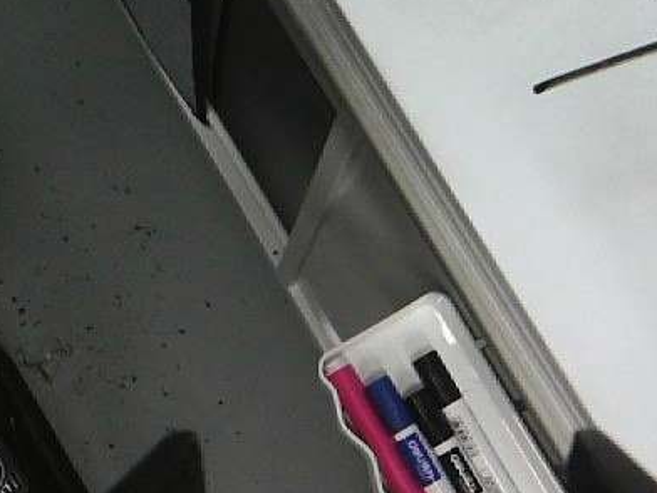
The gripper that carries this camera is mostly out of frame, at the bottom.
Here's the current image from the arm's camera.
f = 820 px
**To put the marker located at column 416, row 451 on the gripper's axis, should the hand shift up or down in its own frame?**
down

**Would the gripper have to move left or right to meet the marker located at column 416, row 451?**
right

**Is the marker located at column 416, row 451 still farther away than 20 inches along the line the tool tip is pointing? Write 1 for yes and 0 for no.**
0

